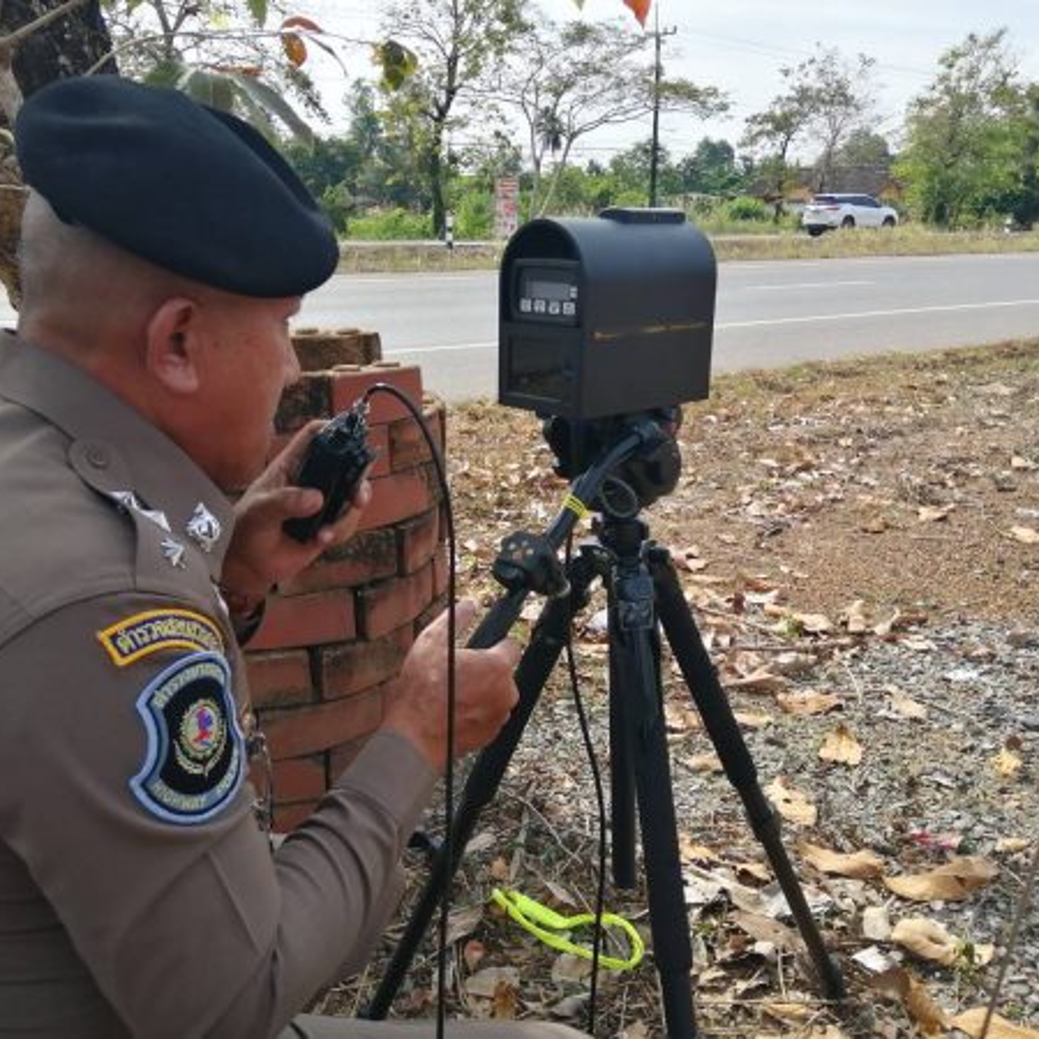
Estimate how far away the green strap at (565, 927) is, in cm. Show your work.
Opposite edges: (489, 898), (646, 951)
True size ≈ 35.7 cm
Apparent size = √((646 - 489)² + (951 - 898)²) = 166 px
Focal length ≈ 1100 px
Depth = focal length × true size / apparent size = 1100 × 35.7 / 166 = 236.6 cm
